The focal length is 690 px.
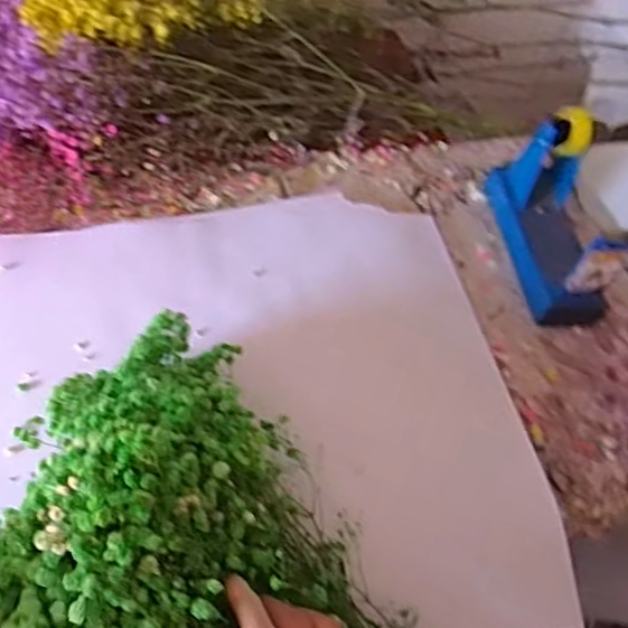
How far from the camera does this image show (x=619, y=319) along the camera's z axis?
2.609ft

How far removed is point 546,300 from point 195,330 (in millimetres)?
347

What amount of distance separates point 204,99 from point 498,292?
14.60 inches

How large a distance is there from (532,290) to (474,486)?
9.52 inches

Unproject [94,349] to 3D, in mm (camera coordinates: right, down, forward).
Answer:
(-212, 35, 626)

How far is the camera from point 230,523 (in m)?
0.448

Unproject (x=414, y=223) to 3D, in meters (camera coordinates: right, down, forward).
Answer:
(0.096, -0.093, 0.796)

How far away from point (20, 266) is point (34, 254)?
0.020m

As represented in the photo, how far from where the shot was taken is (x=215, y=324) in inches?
26.55

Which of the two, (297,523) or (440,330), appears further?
(440,330)

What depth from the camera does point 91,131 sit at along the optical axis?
73.8 centimetres

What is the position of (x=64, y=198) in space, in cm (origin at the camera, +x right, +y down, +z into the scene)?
(-28.4, -12.8, 74.3)

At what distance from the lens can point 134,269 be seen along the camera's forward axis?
68.0cm

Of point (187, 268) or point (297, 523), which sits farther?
point (187, 268)

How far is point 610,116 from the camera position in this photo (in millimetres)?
1042

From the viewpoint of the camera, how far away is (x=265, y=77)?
813mm

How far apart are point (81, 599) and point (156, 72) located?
1.821ft

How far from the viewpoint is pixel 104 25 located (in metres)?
0.710

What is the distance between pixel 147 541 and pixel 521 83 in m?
0.874

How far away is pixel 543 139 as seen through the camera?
783 millimetres
